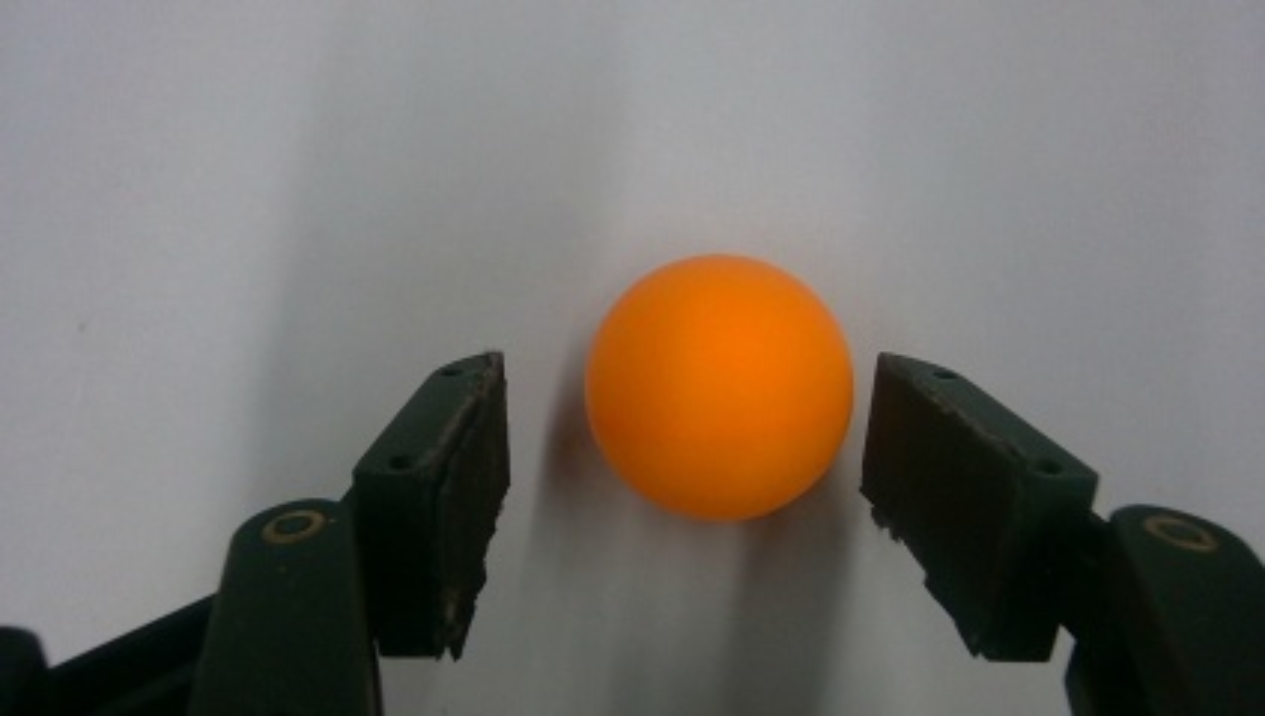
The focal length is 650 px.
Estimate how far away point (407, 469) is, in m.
0.065
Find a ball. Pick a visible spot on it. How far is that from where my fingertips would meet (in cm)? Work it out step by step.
Where the fingertips would meet: pixel (687, 401), depth ≈ 11.4 cm
Ball: pixel (720, 389), depth ≈ 8.8 cm
Ahead = object depth − fingertip depth = 8.8 − 11.4 = -2.6 cm
Right of the fingertips ≈ 0.2 cm
Down from the fingertips ≈ -0.3 cm
Total distance = √(ahead² + right² + down²) = √((-2.6)² + 0.2² + (-0.3)²) = 2.6 cm
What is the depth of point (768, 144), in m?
0.131
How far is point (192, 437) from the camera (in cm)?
13.1
